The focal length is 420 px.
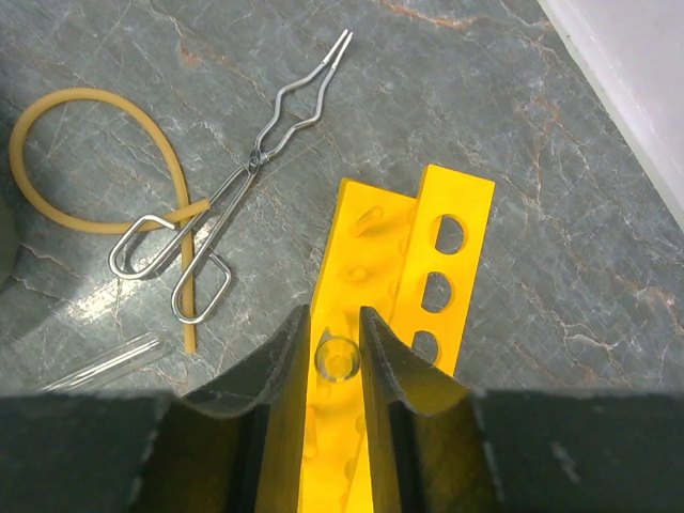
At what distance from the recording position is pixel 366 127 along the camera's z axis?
315mm

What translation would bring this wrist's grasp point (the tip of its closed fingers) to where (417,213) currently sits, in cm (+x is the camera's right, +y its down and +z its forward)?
(4.3, -4.4, 7.5)

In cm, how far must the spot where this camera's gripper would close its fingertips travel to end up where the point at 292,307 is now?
15.6

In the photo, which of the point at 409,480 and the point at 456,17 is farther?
the point at 456,17

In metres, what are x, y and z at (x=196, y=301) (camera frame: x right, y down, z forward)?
(-0.101, 0.031, 0.293)

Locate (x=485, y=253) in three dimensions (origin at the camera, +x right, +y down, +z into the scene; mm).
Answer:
(111, -3, 319)

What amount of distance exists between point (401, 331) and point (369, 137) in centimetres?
16.2

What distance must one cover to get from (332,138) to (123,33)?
0.169m

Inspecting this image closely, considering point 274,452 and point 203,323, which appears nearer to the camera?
point 274,452

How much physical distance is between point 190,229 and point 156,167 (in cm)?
5.2

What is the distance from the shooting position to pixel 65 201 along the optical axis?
0.945 ft

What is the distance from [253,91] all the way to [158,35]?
0.260 ft

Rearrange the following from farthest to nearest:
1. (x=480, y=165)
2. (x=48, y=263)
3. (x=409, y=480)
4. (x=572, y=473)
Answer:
(x=480, y=165) → (x=48, y=263) → (x=409, y=480) → (x=572, y=473)

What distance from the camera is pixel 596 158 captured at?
0.335 m

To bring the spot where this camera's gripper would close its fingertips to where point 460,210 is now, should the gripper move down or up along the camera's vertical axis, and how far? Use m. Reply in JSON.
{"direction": "up", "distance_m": 0.046}

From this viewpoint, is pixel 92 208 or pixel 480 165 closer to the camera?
pixel 92 208

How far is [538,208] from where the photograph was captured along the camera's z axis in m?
0.327

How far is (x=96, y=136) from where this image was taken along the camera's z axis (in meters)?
0.293

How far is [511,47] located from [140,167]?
300 millimetres

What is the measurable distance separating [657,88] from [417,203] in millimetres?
243

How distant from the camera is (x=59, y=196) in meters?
0.288

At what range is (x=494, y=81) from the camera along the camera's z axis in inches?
12.95

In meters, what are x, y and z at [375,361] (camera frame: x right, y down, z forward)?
(0.008, 0.023, 0.094)

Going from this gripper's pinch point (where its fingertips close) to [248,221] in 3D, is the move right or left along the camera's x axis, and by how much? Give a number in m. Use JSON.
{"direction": "left", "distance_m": 0.064}

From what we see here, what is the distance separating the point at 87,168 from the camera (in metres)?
0.291

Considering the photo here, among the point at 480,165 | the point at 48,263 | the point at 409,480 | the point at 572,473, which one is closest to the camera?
the point at 572,473

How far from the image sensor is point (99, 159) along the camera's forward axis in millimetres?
292
